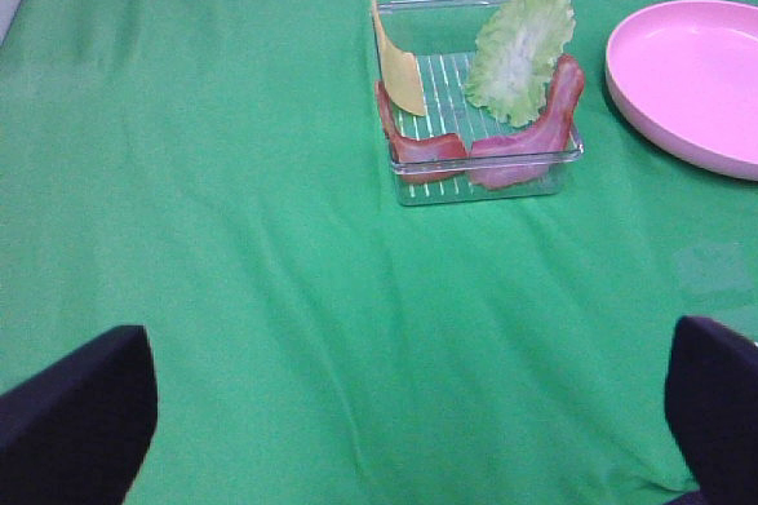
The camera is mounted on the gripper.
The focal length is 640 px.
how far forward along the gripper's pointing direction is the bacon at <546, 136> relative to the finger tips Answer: Estimated 353 mm.
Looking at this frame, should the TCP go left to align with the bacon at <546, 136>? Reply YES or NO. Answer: NO
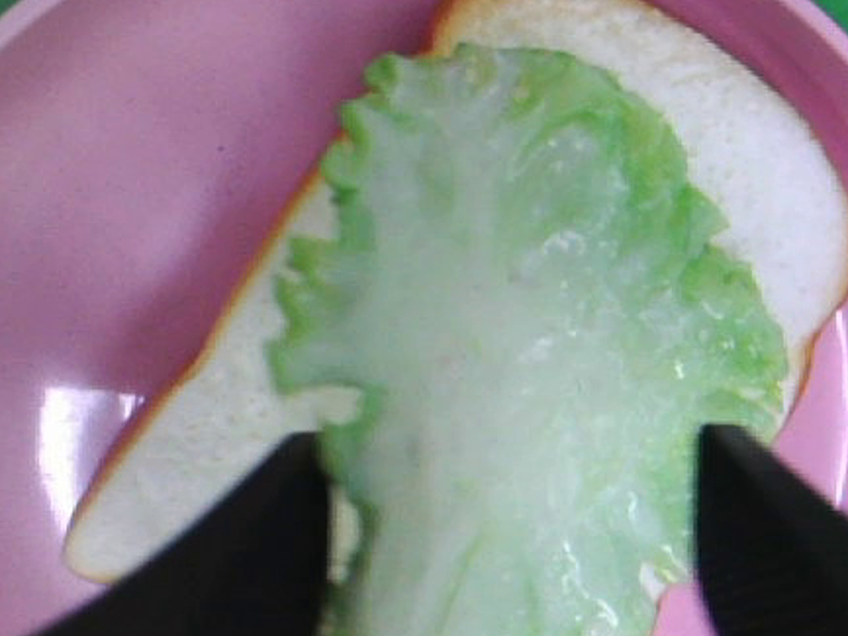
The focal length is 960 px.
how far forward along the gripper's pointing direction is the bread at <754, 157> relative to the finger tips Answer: Estimated 70 mm.
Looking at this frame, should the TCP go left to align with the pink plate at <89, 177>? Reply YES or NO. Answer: YES
